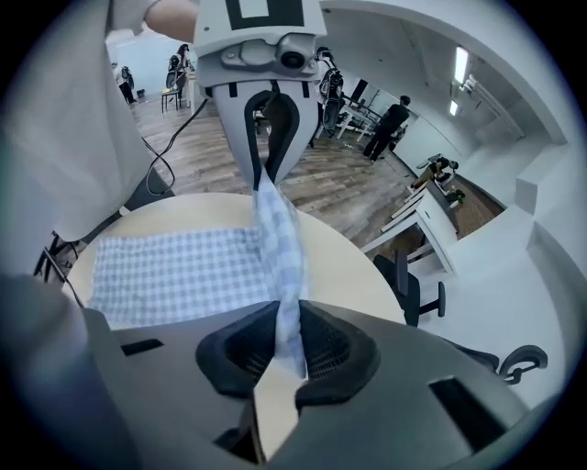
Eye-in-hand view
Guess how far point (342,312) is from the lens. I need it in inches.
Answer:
approx. 3.1 in
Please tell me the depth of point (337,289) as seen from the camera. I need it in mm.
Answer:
approx. 306 mm
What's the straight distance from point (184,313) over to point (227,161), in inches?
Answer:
approx. 66.4 in
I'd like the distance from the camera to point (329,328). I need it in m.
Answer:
approx. 0.065 m
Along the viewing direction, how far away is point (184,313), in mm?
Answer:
approx. 187 mm
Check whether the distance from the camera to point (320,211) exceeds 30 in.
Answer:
yes
